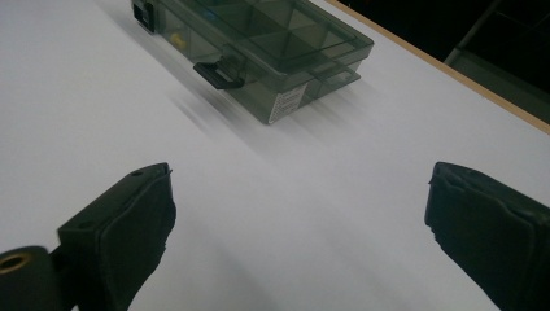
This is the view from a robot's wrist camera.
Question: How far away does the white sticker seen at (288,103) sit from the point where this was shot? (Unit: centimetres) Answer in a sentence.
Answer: The distance from the camera to the white sticker seen at (288,103) is 21.2 cm.

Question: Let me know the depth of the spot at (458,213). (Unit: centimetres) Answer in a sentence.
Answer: The distance from the camera to the spot at (458,213) is 7.7 cm.

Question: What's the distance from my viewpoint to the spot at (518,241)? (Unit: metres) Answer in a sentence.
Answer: The distance between the lens and the spot at (518,241) is 0.062 m.

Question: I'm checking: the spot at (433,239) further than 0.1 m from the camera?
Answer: yes

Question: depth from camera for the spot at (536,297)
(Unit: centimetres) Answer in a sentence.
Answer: The spot at (536,297) sits 5.9 cm from the camera.

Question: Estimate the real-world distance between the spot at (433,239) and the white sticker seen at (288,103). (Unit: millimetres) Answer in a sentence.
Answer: The segment joining the spot at (433,239) and the white sticker seen at (288,103) has a length of 136 mm.

